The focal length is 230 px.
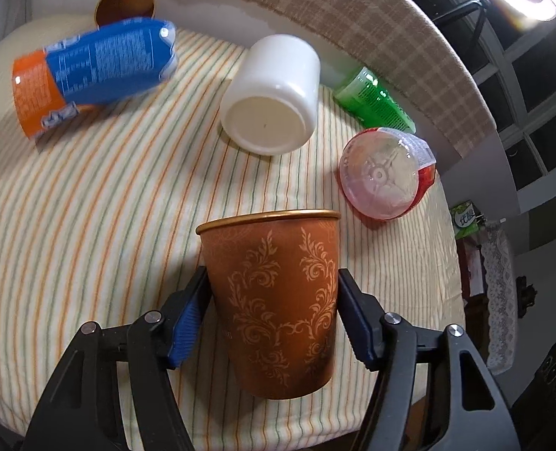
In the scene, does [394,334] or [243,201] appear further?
[243,201]

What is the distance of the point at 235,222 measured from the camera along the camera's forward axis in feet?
0.271

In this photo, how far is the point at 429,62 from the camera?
230 millimetres

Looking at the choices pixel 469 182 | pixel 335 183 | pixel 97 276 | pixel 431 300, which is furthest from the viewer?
pixel 469 182

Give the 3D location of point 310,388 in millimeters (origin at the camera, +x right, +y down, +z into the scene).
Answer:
(15, 75, 87)

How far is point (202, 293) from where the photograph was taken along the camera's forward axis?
0.099 m

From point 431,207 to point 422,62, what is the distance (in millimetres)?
229

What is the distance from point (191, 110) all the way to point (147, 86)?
4.5 centimetres

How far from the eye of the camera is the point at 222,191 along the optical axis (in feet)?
0.514

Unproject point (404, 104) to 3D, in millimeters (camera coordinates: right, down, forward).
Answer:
(221, -204, 318)

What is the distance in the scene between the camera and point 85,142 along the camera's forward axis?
0.113 m

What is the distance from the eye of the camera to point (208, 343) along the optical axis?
120 millimetres

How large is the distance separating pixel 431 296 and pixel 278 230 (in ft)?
0.911

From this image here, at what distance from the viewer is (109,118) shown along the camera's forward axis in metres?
0.126

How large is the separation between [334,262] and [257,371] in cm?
5.8

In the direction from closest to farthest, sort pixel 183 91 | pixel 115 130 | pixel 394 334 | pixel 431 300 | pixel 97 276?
pixel 394 334, pixel 97 276, pixel 115 130, pixel 183 91, pixel 431 300

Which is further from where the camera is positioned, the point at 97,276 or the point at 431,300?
the point at 431,300

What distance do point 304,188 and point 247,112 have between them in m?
0.082

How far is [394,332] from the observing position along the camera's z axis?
68 mm

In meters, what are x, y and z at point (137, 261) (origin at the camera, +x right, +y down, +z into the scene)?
(-0.080, 0.022, 0.114)

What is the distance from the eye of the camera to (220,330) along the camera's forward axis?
12.6 cm

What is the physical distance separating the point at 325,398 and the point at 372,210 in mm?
165

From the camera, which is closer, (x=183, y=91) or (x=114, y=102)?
(x=114, y=102)
